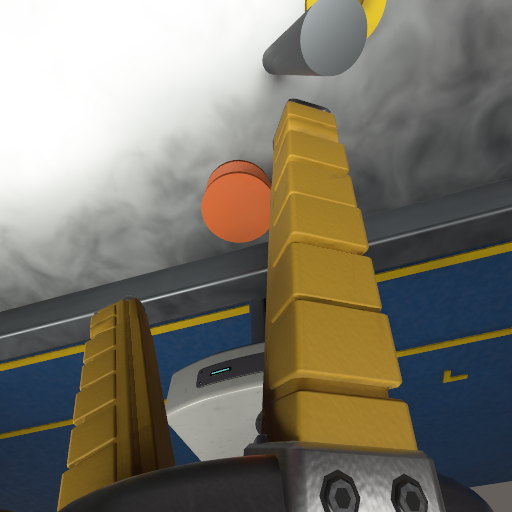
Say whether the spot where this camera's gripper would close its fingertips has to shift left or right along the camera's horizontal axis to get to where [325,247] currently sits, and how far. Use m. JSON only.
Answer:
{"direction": "right", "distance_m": 0.016}

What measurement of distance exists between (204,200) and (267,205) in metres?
0.06

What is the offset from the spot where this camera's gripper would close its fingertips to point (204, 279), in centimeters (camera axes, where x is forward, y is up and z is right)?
(15.6, -1.6, -5.2)

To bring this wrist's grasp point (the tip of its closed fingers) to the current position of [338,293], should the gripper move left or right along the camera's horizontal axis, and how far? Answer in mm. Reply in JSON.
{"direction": "right", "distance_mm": 17}

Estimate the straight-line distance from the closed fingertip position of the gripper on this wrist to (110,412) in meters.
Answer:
0.08

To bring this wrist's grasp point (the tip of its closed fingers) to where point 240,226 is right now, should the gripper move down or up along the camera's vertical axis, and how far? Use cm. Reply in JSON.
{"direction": "up", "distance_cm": 3.7}

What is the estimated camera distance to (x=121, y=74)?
23.6 cm

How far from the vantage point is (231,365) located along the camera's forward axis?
0.43m

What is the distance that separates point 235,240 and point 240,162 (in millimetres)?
75

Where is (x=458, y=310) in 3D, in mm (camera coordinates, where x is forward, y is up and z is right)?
(1627, -313, 1164)

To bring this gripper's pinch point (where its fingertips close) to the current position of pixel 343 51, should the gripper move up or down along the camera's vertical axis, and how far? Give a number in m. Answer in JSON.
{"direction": "up", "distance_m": 0.072}

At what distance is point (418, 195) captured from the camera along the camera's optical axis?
30.7 cm

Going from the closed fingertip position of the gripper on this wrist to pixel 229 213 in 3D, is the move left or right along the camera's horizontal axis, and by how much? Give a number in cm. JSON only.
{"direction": "left", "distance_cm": 2.2}

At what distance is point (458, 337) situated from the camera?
5.761 ft

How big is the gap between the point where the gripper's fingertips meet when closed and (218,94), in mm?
187

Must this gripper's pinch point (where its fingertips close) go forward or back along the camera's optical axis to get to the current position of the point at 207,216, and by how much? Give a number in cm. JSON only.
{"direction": "forward", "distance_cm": 12.0}

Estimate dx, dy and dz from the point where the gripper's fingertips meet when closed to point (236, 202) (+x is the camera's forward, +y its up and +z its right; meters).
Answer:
(0.114, 0.057, -0.015)

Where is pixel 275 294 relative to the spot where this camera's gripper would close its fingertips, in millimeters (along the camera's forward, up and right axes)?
(-83, 1, 6)

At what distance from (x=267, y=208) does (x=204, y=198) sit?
5.7 cm

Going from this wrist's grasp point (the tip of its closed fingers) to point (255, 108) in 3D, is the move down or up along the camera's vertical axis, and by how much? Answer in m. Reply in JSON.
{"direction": "up", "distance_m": 0.142}
